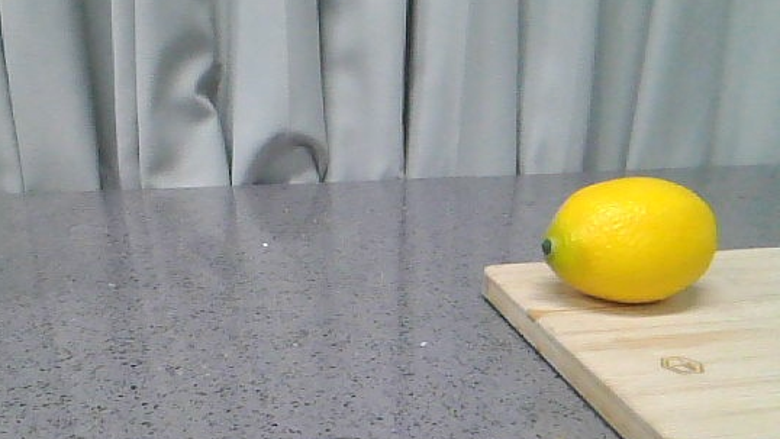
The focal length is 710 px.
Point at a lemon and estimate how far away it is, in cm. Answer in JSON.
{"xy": [629, 238], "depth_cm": 33.8}
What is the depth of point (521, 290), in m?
0.39
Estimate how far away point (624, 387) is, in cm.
28.9
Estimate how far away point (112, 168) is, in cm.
71.3
